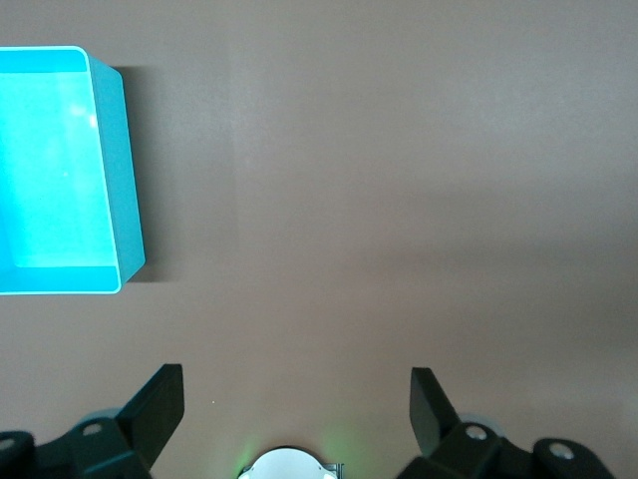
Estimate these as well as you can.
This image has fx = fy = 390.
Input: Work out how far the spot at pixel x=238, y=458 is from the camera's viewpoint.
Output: Approximately 28.7 inches.
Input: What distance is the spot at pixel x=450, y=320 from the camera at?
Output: Approximately 25.9 inches.
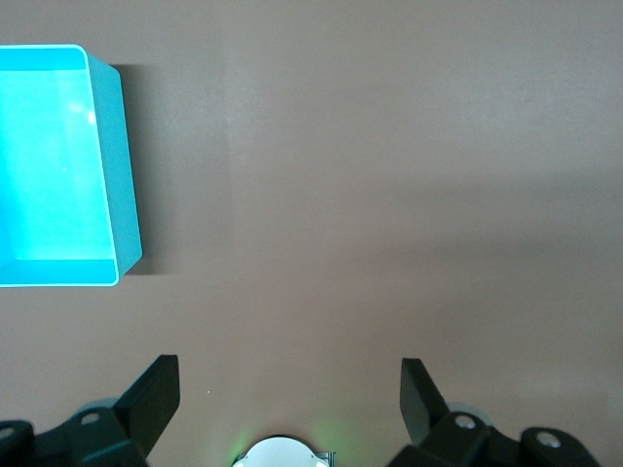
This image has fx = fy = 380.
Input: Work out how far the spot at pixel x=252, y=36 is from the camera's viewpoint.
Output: Approximately 21.7 inches.
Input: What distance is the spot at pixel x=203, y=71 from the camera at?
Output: Approximately 22.2 inches.
